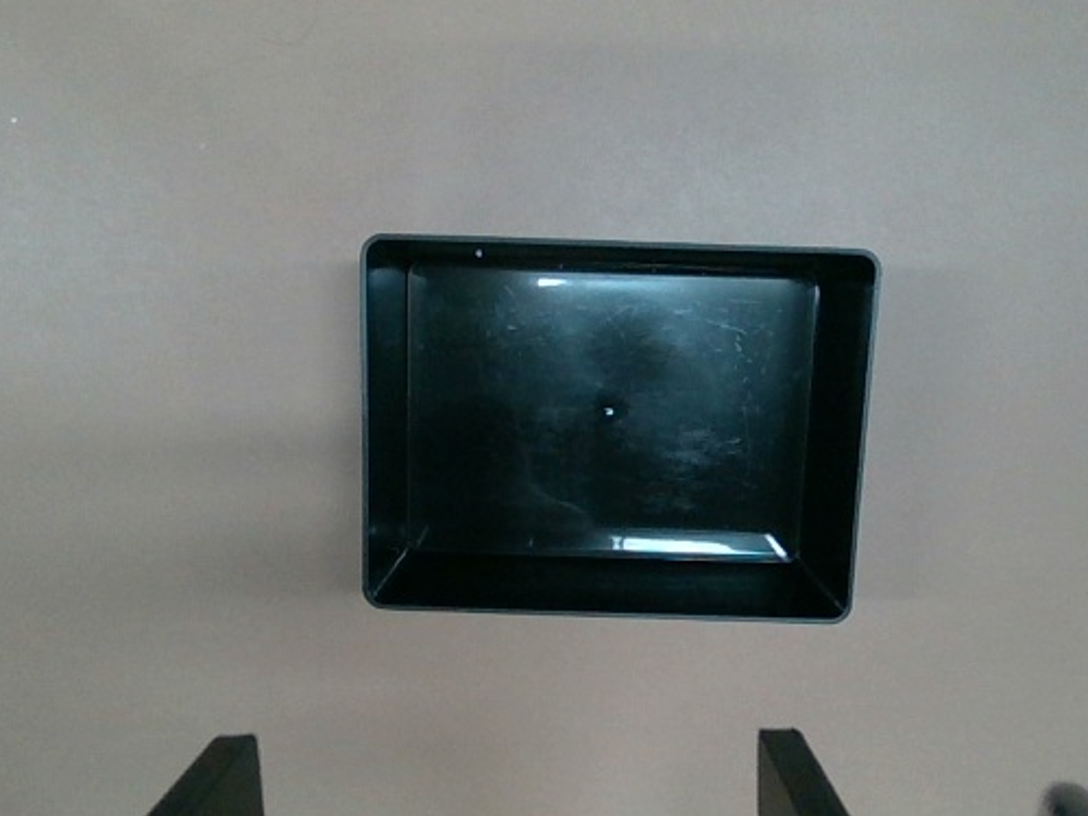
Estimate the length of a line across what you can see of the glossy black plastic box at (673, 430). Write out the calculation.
Actual span ≈ 32.8 cm
Edges: (364, 421), (861, 436)
Span in the image = √((861 - 364)² + (436 - 421)²) = 497 px
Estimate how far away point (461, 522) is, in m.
0.645
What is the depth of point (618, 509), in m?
0.641
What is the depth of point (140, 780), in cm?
68.8
